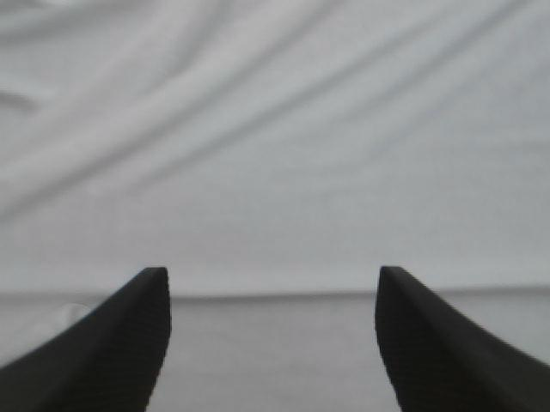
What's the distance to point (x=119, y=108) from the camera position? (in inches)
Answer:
Roughly 13.1 inches.
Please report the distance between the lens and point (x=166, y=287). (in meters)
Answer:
Roughly 0.116 meters.
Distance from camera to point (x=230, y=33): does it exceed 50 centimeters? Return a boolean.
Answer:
False
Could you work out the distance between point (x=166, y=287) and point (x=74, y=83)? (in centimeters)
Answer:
Roughly 27.5 centimeters.
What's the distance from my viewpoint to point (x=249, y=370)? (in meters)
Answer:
Roughly 0.307 meters.
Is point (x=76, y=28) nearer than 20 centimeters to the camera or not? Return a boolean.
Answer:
False
